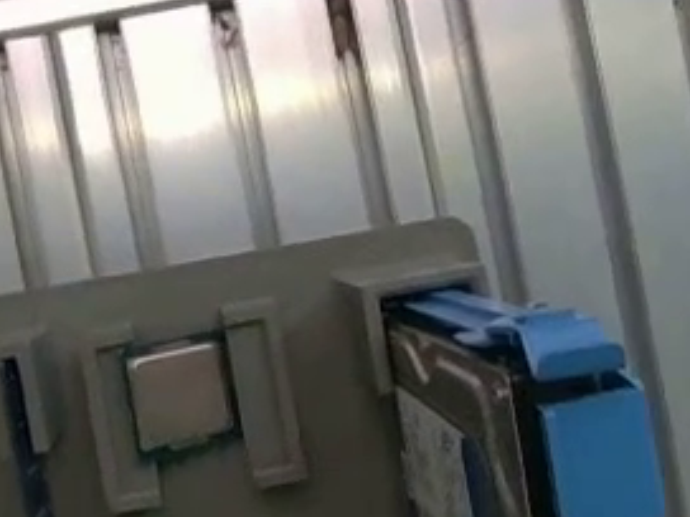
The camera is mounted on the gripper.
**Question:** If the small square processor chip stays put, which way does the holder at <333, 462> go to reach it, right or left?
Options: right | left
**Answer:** left

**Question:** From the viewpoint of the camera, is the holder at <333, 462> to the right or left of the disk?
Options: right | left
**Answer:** left

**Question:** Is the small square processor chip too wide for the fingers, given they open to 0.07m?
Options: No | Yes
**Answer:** No

